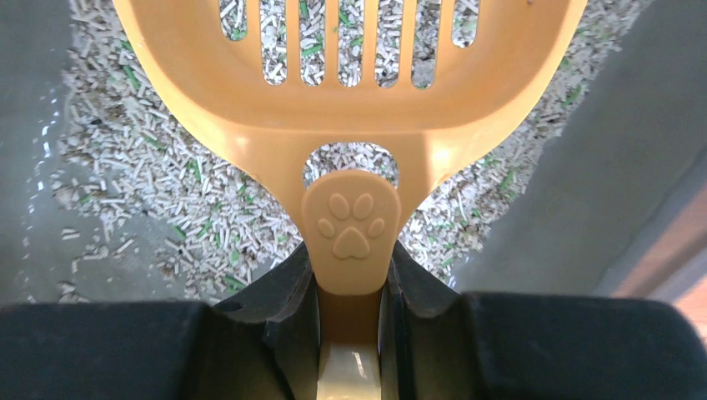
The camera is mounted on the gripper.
> If the photo were rotated 180 degrees, which side of the litter near (167,184) would the slotted scoop near (350,100) be on, left or right?
a: left
b: right
a
> A graduated filter darkens the photo progressively toward its top edge. Which of the slotted scoop near (350,100) or the litter near (167,184) gets darkened more?
a: the litter
b: the slotted scoop
b
> To swap the litter near (167,184) and the slotted scoop near (350,100), which way should someone at the camera slide the slotted scoop near (350,100), right or left?
a: left
b: right
a
